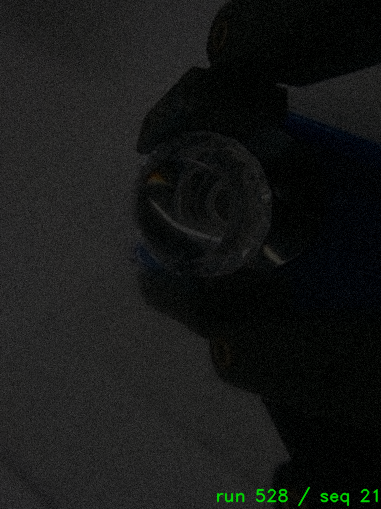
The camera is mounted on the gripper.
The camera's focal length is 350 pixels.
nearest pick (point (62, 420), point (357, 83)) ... point (357, 83)
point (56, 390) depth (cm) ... 22
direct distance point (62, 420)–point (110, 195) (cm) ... 14
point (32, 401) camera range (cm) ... 23
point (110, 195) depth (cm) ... 18
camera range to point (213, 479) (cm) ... 18
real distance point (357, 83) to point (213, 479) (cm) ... 19
